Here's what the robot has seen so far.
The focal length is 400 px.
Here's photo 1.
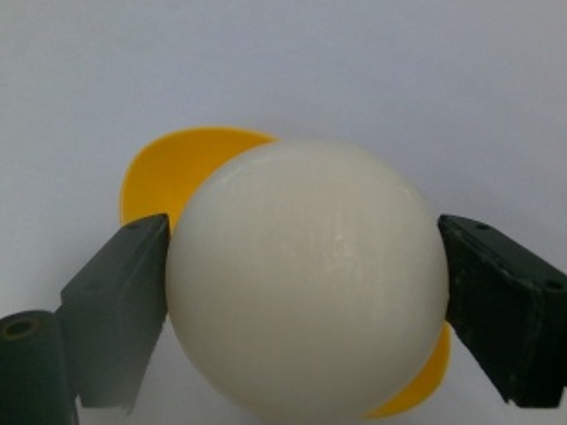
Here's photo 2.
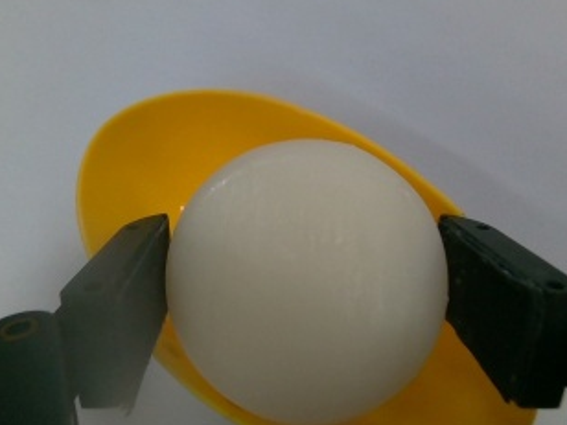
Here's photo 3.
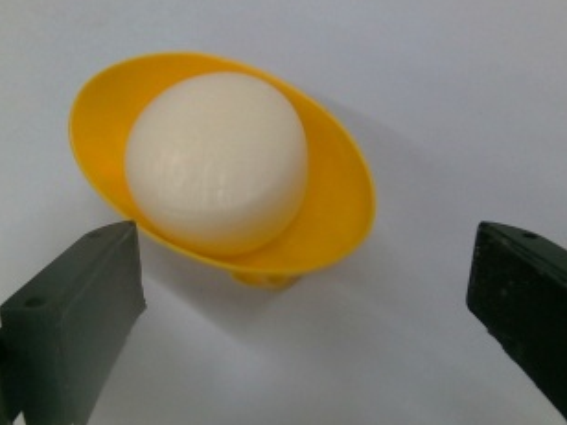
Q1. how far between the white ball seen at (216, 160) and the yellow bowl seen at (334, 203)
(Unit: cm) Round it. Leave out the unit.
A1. 5

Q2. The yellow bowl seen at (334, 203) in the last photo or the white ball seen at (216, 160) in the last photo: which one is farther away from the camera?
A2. yellow bowl

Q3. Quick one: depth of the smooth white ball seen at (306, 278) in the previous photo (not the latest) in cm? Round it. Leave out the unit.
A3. 7

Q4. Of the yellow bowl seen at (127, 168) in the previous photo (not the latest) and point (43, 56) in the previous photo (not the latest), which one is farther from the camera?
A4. point (43, 56) in the previous photo (not the latest)

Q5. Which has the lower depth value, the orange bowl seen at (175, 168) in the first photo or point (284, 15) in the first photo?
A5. orange bowl seen at (175, 168) in the first photo

